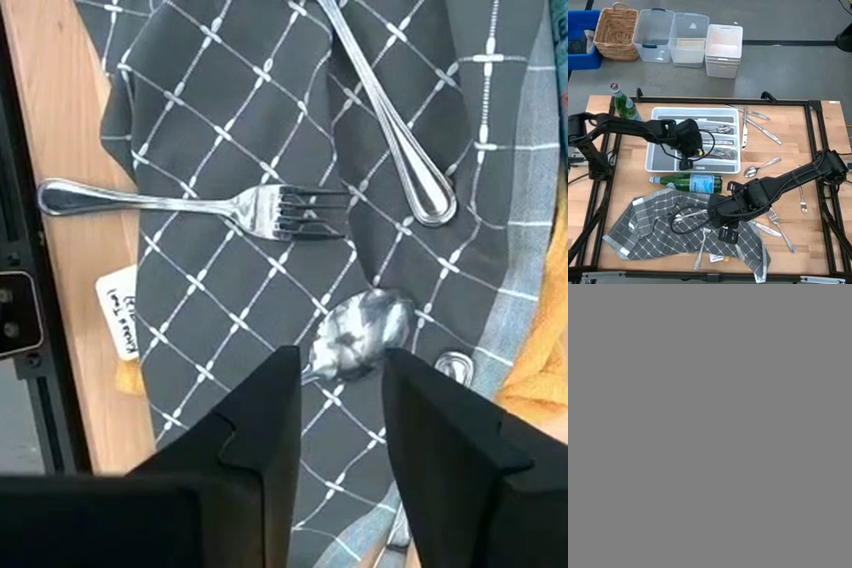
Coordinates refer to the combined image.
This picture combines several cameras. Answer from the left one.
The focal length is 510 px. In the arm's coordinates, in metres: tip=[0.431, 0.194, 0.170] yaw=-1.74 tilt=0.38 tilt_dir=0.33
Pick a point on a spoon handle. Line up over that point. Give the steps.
Spoon handle: pixel (387, 111)
Spot straight below the gripper: (373, 311)
Offset right in the picture ≈ 0.006 m
Offset up in the picture ≈ 0.095 m
Picture right, in the arm's axes = (cos(yaw), sin(yaw)) = (cos(-1.74), sin(-1.74)) = (-0.168, -0.986)
Picture up, in the arm's axes = (-sin(yaw), cos(yaw)) = (0.986, -0.168)
Move = offset right × picture right + offset up × picture up = 0.006 × (-0.168, -0.986) + 0.095 × (0.986, -0.168) = (0.093, -0.022) m
Target = tip + move = (0.431, 0.194) + (0.093, -0.022) = (0.524, 0.172) m
Length of the move = √(0.093² + (-0.022)²) = 0.096 m
Lined up before the move (within 0.02 m)? 0.096 ≥ 0.02, so no
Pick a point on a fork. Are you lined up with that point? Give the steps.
Fork: pixel (189, 203)
Spot straight below the gripper: (373, 311)
Offset right in the picture ≈ -0.091 m
Offset up in the picture ≈ 0.054 m
Picture right, in the arm's axes = (cos(yaw), sin(yaw)) = (cos(-1.74), sin(-1.74)) = (-0.168, -0.986)
Picture up, in the arm's axes = (-sin(yaw), cos(yaw)) = (0.986, -0.168)
Move = offset right × picture right + offset up × picture up = -0.091 × (-0.168, -0.986) + 0.054 × (0.986, -0.168) = (0.069, 0.081) m
Target = tip + move = (0.431, 0.194) + (0.069, 0.081) = (0.500, 0.275) m
Length of the move = √(0.069² + 0.081²) = 0.106 m
Lined up (within 0.02 m)? 0.106 ≥ 0.02, so no
